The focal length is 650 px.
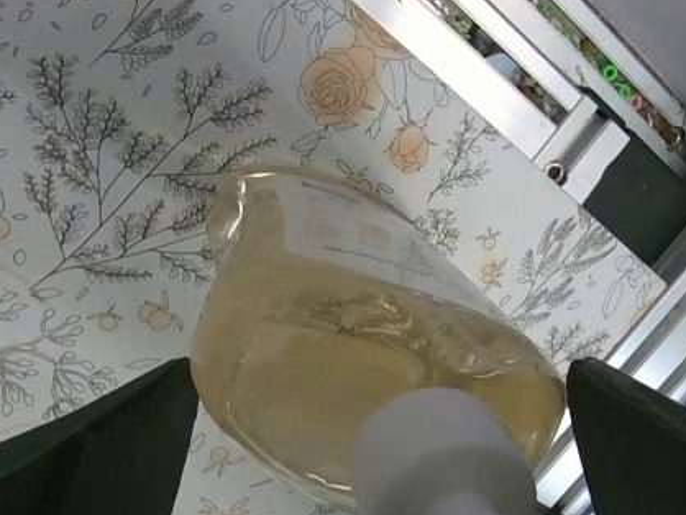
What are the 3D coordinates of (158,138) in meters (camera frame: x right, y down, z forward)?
(-0.070, -0.045, 0.251)

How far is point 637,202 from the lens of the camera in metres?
0.31

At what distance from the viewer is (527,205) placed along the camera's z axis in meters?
0.28

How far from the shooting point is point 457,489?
0.10 m

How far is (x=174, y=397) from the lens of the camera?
0.445ft

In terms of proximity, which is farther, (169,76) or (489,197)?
(489,197)

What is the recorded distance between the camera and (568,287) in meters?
0.30

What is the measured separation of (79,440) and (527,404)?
0.09 m

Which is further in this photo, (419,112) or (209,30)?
(419,112)

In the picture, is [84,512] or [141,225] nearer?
[84,512]

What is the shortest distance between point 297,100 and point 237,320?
142mm

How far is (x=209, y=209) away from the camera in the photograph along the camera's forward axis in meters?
0.26

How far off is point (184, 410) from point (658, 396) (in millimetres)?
98

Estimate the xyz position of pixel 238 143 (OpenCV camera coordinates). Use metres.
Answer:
(-0.040, -0.044, 0.256)

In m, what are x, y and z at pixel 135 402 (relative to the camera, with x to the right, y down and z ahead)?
(-0.037, 0.026, 0.117)

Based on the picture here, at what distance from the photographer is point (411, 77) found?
0.26 meters

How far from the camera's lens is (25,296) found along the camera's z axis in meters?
0.26

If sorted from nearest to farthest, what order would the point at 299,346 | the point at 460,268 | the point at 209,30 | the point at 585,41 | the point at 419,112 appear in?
the point at 299,346, the point at 209,30, the point at 419,112, the point at 460,268, the point at 585,41

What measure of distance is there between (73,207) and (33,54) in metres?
0.06

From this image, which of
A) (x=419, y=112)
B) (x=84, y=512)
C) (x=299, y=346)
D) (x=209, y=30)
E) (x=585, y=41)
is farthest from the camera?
(x=585, y=41)

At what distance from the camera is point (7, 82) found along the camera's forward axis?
23.7cm

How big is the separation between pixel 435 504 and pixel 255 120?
0.612 feet
